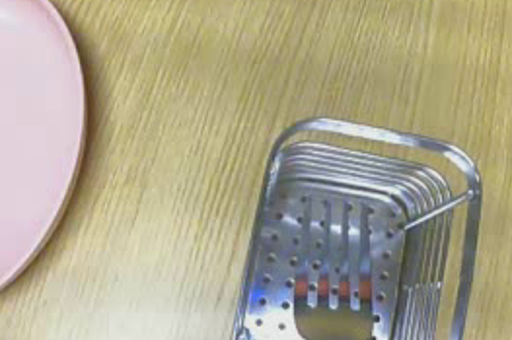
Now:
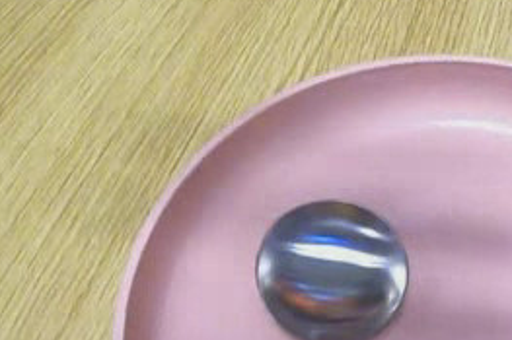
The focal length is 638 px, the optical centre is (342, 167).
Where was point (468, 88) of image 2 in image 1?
out of view
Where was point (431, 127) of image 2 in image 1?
out of view
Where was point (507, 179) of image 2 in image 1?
out of view
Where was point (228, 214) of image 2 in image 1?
out of view
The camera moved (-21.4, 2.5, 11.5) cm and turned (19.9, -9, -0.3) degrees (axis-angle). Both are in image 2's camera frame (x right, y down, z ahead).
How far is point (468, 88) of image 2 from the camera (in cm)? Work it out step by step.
In image 1: out of view, so can't triangulate
Depth ≈ 22.7 cm
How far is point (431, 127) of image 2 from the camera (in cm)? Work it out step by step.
In image 1: out of view, so can't triangulate
Depth ≈ 22.8 cm
